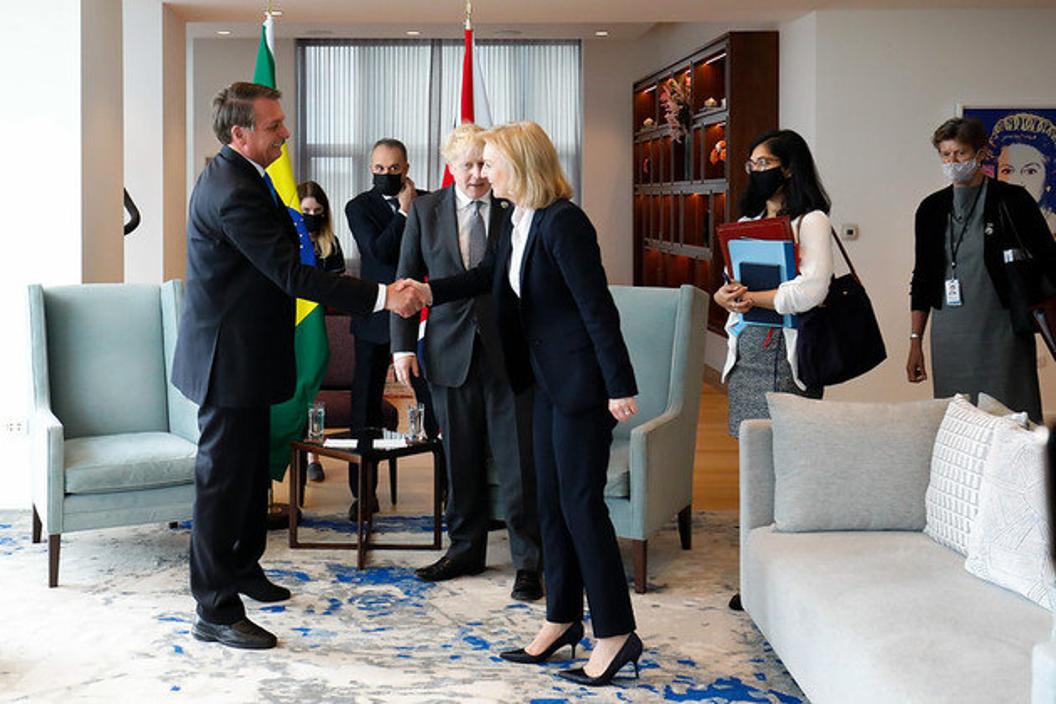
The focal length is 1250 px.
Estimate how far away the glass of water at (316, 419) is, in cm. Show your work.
Edges: (317, 401), (315, 441)
Physical span ≈ 15.1 cm
Span in the image = sqrt((317 - 315)^2 + (441 - 401)^2) = 40 px
Depth = focal length * physical span / span in the image = 1250 * 15.1 / 40 = 471.9 cm
